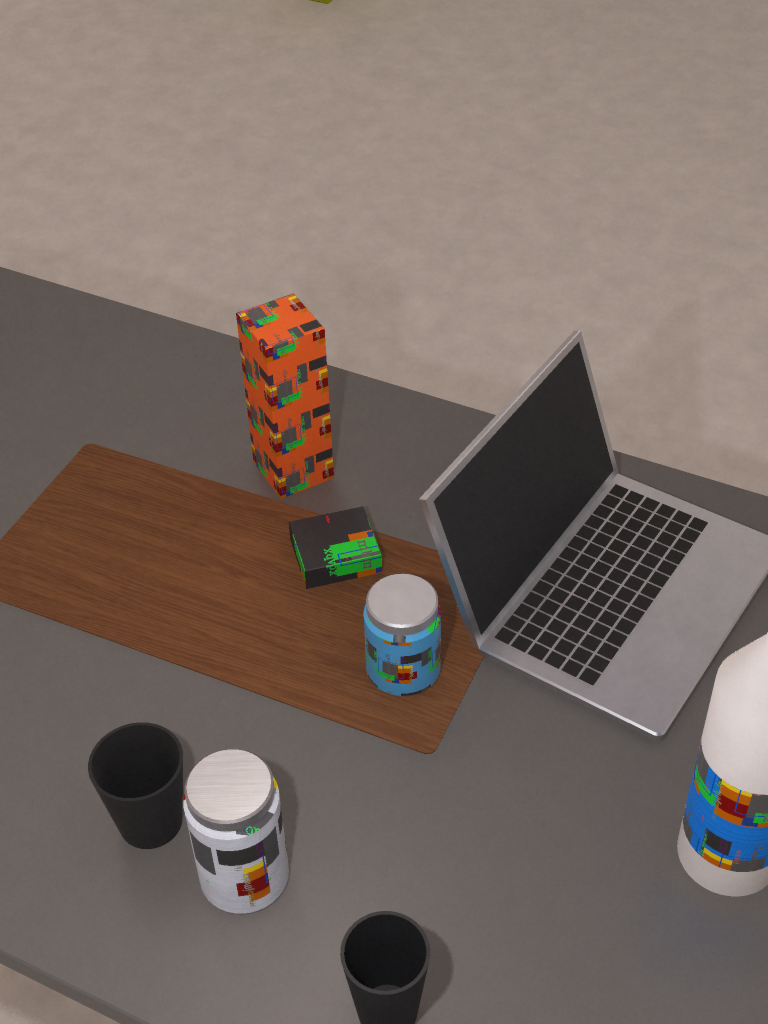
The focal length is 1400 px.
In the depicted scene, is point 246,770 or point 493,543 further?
point 493,543

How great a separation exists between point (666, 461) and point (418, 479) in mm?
1209

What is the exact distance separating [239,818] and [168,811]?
13.3 cm

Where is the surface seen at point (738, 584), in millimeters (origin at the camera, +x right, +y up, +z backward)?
(366, -75, -1443)

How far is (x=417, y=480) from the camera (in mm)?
1583

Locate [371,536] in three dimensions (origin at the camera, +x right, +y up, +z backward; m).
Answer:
(-0.013, -0.026, -1.480)

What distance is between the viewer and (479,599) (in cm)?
138.1

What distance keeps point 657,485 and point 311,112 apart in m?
2.371

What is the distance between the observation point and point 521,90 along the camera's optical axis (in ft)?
12.185

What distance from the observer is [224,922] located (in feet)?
3.934

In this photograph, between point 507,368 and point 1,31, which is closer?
point 507,368

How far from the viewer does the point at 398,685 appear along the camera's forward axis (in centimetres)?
134.7

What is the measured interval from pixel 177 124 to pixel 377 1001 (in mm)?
2960

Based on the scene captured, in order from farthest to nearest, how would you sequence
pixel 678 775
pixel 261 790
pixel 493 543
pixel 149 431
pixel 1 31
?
pixel 1 31
pixel 149 431
pixel 493 543
pixel 678 775
pixel 261 790

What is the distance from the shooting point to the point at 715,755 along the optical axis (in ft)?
3.614

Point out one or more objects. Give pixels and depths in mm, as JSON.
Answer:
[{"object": "cup", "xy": [140, 773], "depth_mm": 1268}, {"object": "laptop", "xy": [586, 557], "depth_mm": 1473}]

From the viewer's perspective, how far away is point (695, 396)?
2816 mm

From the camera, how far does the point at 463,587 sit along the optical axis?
4.455 feet
